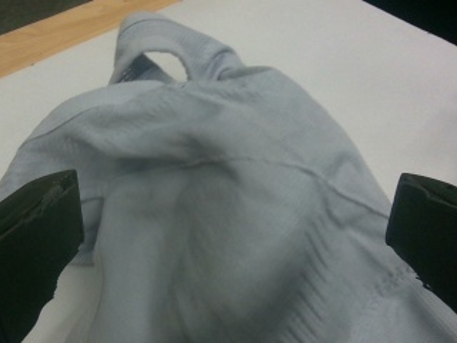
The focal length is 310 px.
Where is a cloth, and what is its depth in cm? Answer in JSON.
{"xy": [210, 143], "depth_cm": 13.1}
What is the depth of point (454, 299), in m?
0.068
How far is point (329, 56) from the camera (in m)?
0.350
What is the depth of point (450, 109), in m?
0.319
